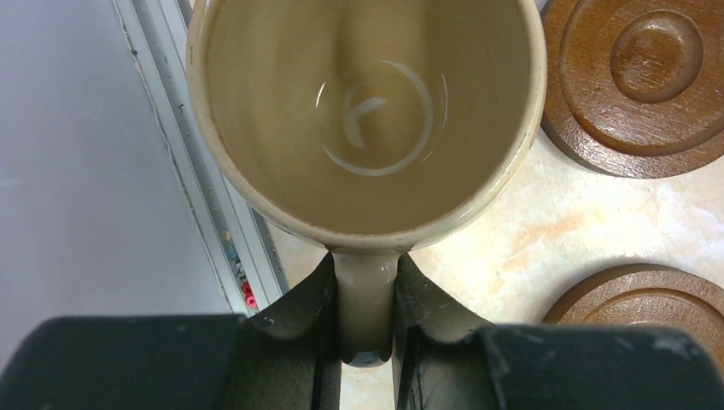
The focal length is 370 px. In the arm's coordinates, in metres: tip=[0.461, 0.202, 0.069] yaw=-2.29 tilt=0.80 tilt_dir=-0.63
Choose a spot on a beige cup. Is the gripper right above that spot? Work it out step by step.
Beige cup: at (368, 98)
Going straight down, the gripper lands at: (368, 252)
Offset right in the image ≈ -0.001 m
Offset up in the image ≈ 0.065 m
Image right, in the arm's axes = (cos(yaw), sin(yaw)) = (cos(-2.29), sin(-2.29)) = (-0.659, -0.752)
Image up, in the arm's axes = (-sin(yaw), cos(yaw)) = (0.752, -0.659)
Move = offset right × image right + offset up × image up = -0.001 × (-0.659, -0.752) + 0.065 × (0.752, -0.659) = (0.050, -0.042) m
Goal = tip + move = (0.461, 0.202) + (0.050, -0.042) = (0.511, 0.160) m
Distance to move = √(0.050² + (-0.042)²) = 0.065 m
Lined up (within 0.02 m)? 0.065 ≥ 0.02, so no
